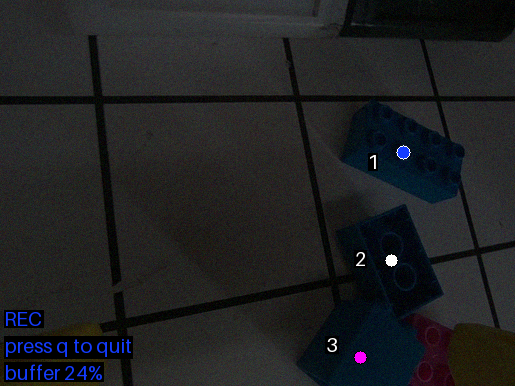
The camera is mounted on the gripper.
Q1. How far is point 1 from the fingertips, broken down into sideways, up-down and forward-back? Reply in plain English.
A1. 6.7 centimetres right, 2.0 centimetres up and 10.9 centimetres forward.

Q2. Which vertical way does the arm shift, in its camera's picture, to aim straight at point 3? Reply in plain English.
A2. Go down.

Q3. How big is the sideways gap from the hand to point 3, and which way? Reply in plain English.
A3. Roughly 3.5 centimetres right.

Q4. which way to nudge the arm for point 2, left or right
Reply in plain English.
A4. Right for point 2.

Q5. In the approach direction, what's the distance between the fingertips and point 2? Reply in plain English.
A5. 7.2 centimetres.

